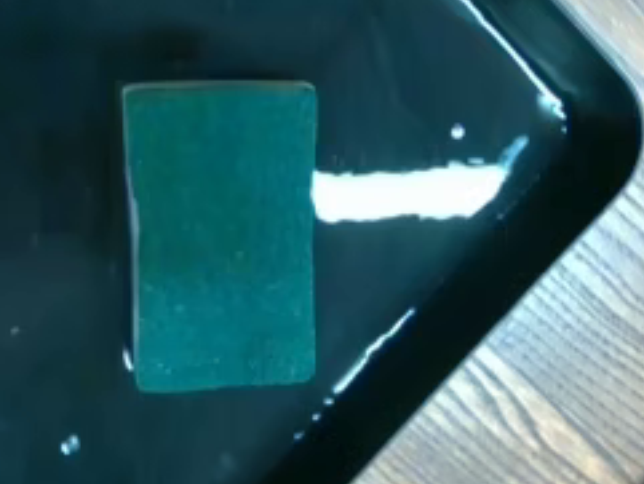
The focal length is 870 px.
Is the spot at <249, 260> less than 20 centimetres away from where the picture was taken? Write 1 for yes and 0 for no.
0
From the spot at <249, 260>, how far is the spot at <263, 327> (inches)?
0.8
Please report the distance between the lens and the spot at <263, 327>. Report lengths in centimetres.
26.5
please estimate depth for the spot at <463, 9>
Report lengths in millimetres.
285
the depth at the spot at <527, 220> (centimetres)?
29.3
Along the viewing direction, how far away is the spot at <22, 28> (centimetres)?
26.3
